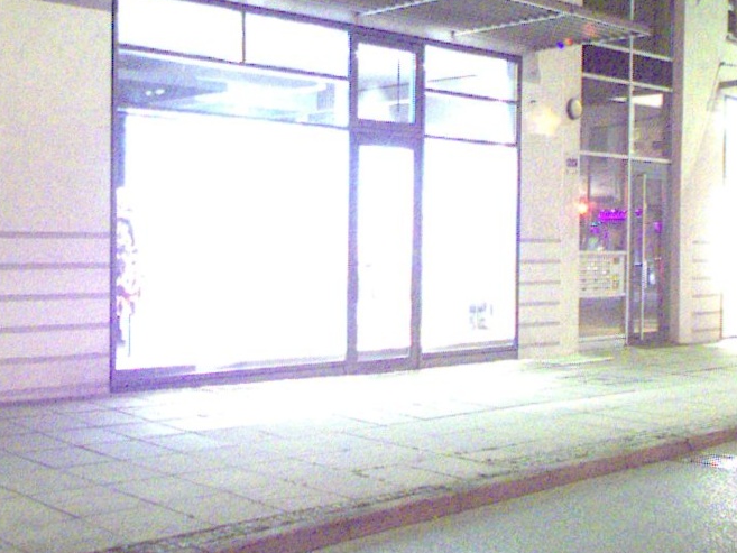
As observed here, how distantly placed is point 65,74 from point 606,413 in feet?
17.3

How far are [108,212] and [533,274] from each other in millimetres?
6363

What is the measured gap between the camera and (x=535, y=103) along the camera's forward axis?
14.1 m

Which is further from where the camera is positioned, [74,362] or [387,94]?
[387,94]

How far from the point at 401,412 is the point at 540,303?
5337 mm

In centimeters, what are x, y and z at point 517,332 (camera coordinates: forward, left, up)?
(1403, -175, -66)

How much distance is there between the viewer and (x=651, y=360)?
14.0 meters

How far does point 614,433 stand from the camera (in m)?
8.82

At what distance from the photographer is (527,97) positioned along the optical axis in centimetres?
1401

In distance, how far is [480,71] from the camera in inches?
606

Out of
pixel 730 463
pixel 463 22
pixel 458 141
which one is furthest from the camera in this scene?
pixel 458 141

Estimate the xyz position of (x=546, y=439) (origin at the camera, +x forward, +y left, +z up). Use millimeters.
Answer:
(8329, -1235, -1119)

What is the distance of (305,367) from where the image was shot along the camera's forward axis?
36.9 ft

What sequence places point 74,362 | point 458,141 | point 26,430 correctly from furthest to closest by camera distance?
point 458,141, point 74,362, point 26,430

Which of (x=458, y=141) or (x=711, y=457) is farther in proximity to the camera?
(x=458, y=141)

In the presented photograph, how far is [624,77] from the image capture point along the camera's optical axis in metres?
16.0

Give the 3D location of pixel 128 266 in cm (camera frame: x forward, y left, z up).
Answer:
(1002, 220, 9)

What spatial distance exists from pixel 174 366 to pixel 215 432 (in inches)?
89.7

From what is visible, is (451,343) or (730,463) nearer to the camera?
(730,463)

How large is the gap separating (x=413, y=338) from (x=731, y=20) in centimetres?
829

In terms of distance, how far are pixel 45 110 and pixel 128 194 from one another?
1.38m

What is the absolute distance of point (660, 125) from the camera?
56.5 feet

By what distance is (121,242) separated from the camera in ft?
33.0
